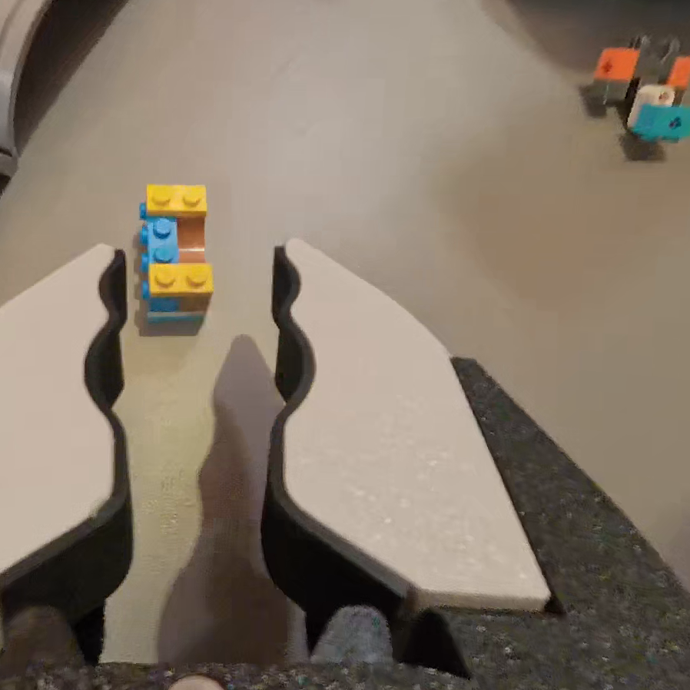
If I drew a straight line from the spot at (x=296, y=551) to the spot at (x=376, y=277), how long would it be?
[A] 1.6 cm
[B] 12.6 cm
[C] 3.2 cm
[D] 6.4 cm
B
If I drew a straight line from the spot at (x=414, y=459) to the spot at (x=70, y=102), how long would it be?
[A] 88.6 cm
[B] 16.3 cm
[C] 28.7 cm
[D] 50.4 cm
B
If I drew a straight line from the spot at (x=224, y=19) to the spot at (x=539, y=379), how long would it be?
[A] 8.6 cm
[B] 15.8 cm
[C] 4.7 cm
B
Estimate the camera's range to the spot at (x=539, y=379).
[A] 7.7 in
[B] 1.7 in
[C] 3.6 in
A
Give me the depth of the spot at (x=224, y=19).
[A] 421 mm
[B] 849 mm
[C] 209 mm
C
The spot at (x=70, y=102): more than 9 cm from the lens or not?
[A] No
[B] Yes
B
